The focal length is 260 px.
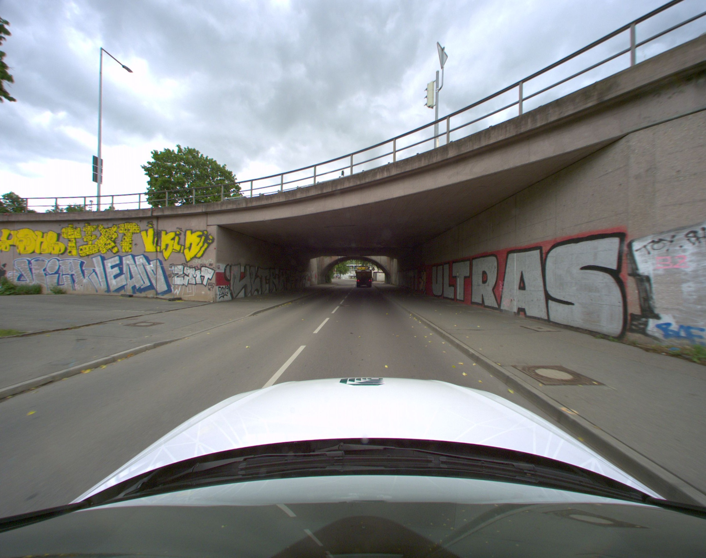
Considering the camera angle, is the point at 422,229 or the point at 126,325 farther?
the point at 422,229

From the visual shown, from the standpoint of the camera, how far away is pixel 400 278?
38.9 meters

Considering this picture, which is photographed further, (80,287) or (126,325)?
(80,287)

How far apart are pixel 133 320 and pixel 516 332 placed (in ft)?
39.4

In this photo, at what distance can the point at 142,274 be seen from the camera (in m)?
16.4

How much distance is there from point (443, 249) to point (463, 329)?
12.0 m

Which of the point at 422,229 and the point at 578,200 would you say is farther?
the point at 422,229

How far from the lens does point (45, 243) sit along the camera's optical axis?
56.7ft

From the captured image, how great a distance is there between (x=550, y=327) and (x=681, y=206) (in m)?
3.77

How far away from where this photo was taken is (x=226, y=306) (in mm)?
13661

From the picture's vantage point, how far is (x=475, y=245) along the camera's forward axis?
43.5 ft

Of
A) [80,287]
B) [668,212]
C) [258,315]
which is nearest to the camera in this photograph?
[668,212]

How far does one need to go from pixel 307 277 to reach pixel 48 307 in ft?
97.8

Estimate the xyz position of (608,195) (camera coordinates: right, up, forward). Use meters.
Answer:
(5.77, 1.86, 6.09)

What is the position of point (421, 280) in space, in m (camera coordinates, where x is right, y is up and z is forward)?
(6.00, -0.27, 24.91)

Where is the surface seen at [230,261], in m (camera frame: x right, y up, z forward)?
(-8.09, 0.96, 16.71)

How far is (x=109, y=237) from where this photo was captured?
660 inches

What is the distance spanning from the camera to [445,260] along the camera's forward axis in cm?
1788

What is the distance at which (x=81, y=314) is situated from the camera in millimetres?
9479

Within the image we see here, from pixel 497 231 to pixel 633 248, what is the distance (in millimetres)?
5600

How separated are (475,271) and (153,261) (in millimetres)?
18720

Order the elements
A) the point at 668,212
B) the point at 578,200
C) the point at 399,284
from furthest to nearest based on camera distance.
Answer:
the point at 399,284 > the point at 578,200 > the point at 668,212

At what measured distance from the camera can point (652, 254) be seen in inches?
212
